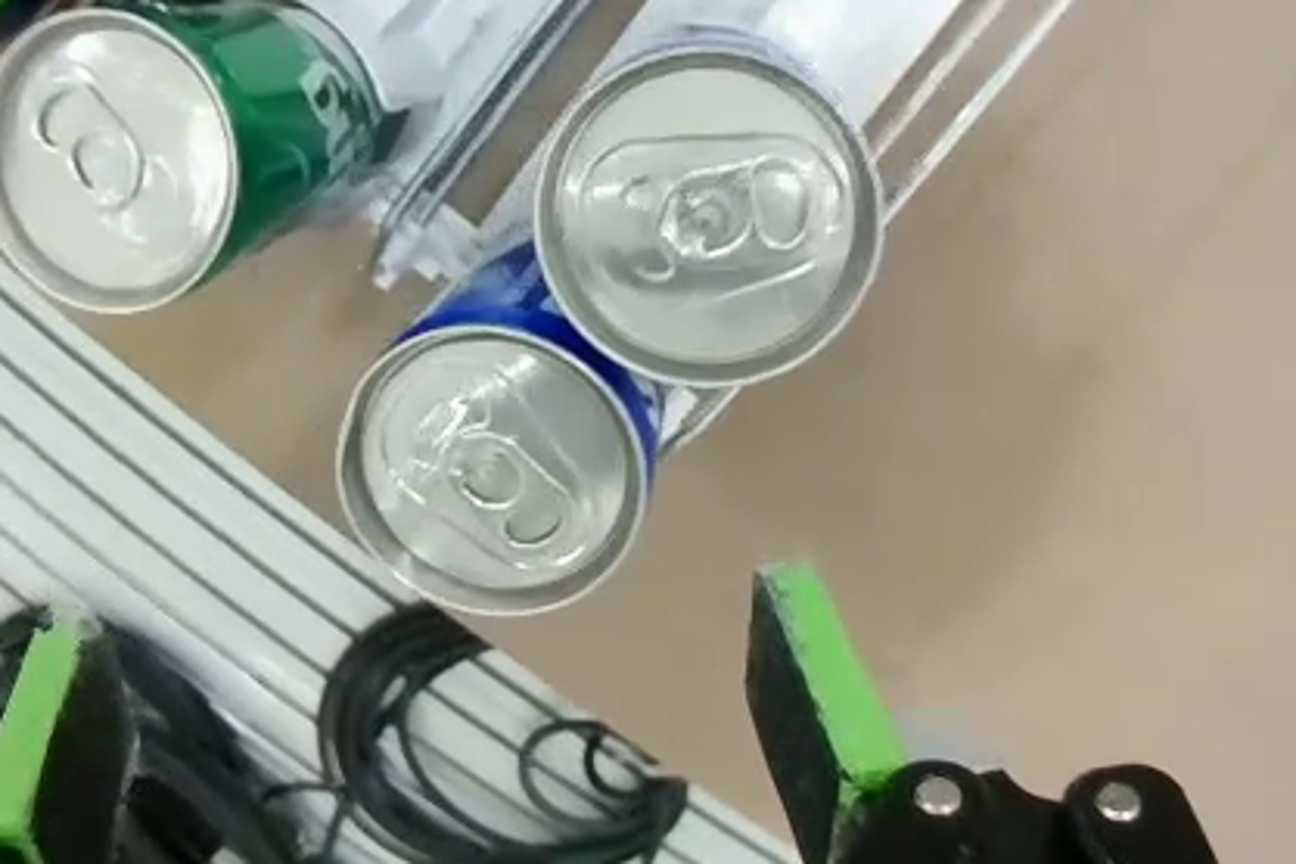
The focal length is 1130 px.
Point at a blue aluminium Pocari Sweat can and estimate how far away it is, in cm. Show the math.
Location: (495, 439)
Edge pixels: (398, 339), (613, 568)
Size in pixels = sqrt((613 - 398)^2 + (568 - 339)^2) = 314 px
Actual size: about 5.0 cm
Distance from the camera = focal length * actual size / size in pixels = 1130 * 5.0 / 314 = 18.0 cm
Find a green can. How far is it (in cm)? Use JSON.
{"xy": [150, 138], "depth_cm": 17.5}
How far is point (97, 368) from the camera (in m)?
0.514
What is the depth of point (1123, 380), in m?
0.295
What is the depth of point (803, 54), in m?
0.280
